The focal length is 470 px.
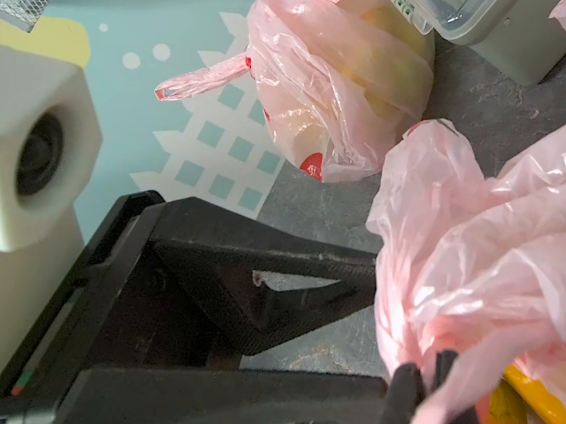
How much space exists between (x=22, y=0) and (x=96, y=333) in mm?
452

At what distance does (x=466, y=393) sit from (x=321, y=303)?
0.371ft

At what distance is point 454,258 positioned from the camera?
10.8 cm

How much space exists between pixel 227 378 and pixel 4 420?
0.168ft

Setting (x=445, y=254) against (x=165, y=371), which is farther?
(x=165, y=371)

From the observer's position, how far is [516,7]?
11.52 inches

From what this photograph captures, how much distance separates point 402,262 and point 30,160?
84mm

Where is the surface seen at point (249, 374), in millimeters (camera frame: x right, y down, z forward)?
(-7, 41, 145)

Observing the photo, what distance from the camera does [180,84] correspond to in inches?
22.30

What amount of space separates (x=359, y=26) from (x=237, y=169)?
1.290ft

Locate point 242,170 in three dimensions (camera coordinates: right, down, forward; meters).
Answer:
(-0.054, -0.065, 0.783)

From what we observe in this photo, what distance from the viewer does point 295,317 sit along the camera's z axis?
19.8 cm

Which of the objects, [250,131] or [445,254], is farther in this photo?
[250,131]

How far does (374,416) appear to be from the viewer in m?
0.15

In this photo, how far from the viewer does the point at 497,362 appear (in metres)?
0.09

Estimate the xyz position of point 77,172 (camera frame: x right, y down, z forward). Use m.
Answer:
(-0.047, -0.010, 0.134)

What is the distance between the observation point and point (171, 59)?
2.297 feet

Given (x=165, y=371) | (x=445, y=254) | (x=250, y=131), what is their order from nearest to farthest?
1. (x=445, y=254)
2. (x=165, y=371)
3. (x=250, y=131)

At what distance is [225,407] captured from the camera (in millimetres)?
139

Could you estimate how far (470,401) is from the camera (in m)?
0.08

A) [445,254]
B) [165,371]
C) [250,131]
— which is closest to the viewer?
[445,254]

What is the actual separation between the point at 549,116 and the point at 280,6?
26.6 centimetres
